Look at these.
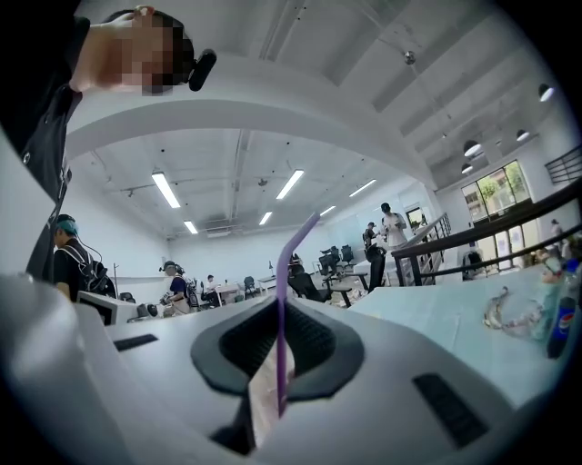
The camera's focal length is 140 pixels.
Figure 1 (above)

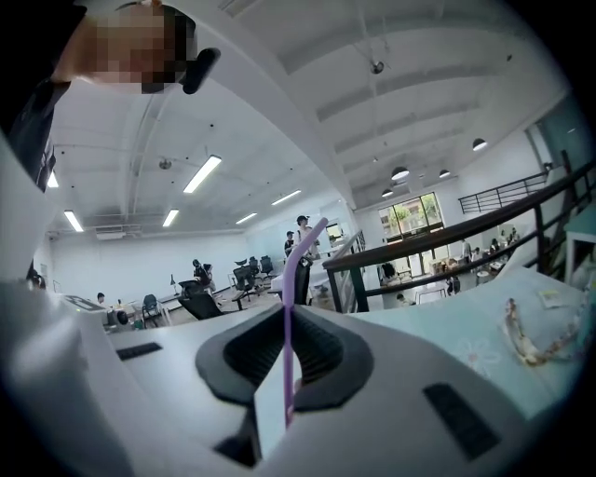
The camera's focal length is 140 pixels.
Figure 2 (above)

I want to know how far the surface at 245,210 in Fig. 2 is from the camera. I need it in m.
6.30 metres.

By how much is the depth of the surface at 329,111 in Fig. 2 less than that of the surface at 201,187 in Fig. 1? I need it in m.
0.75 metres.

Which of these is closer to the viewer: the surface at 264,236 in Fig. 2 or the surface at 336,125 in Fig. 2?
The surface at 336,125 in Fig. 2.

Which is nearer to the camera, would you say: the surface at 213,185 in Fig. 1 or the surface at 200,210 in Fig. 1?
The surface at 213,185 in Fig. 1.

